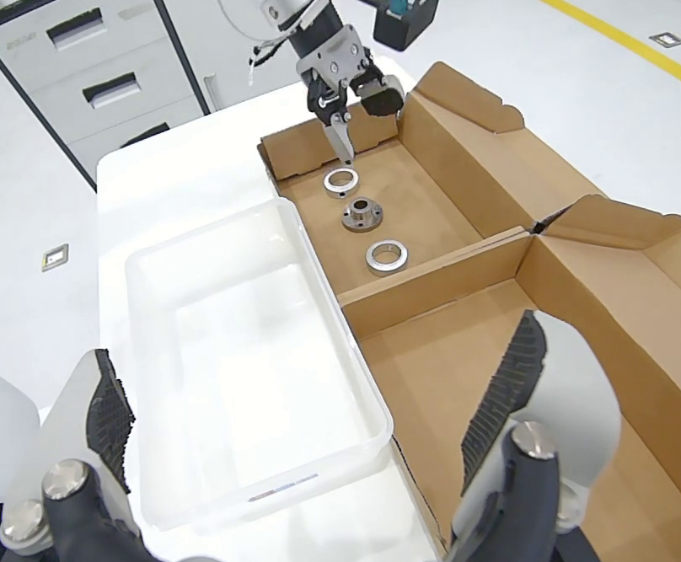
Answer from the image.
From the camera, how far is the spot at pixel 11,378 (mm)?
Roughly 1287 millimetres
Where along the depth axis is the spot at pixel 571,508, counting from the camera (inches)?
Roughly 2.8 inches
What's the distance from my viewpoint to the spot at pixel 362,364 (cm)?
Roughly 31.9 centimetres
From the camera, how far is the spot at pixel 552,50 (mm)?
Roughly 2070 millimetres
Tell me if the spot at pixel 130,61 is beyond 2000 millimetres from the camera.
No
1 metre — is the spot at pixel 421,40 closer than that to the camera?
No
